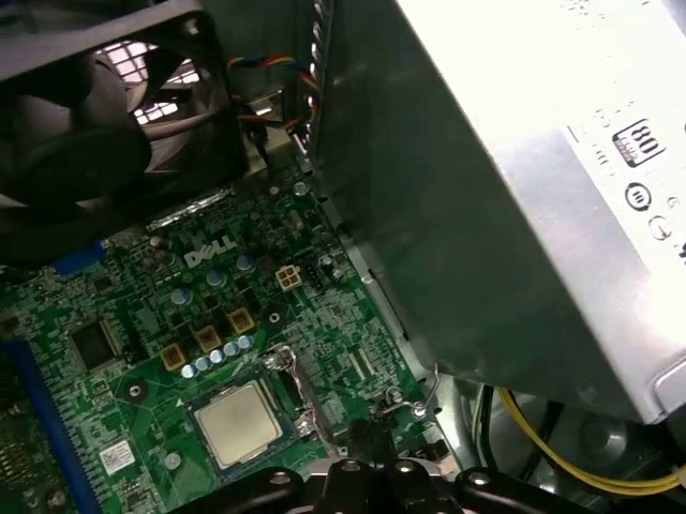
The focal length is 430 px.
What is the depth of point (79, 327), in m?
0.207
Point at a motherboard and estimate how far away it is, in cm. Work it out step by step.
Position in the image: (212, 347)
Edges: (48, 426), (364, 286)
Size in the image = sqrt((364 - 48)^2 + (426 - 286)^2) = 346 px
Real size: about 16.3 cm
Depth = focal length * real size / size in the image = 430 * 16.3 / 346 = 20.3 cm
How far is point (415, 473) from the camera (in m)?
0.107
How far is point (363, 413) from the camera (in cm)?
21.7
